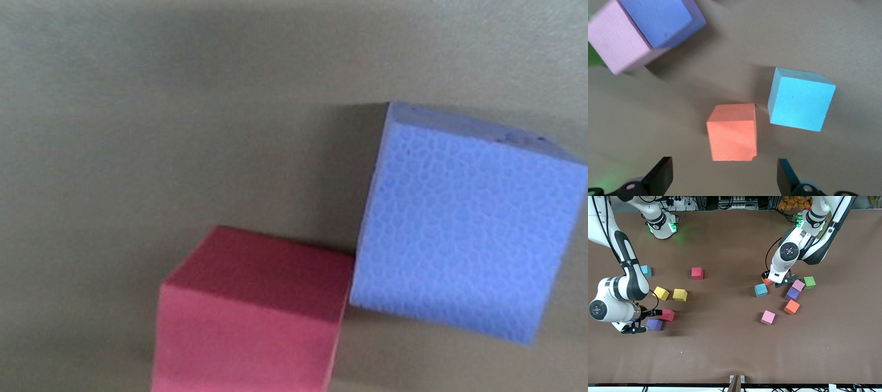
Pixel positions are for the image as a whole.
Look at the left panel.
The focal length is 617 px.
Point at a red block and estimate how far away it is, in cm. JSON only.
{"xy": [248, 348], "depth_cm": 20.1}
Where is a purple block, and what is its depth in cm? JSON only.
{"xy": [469, 222], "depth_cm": 18.1}
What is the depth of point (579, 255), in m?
0.244
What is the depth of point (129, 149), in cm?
24.8
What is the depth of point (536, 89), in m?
0.227
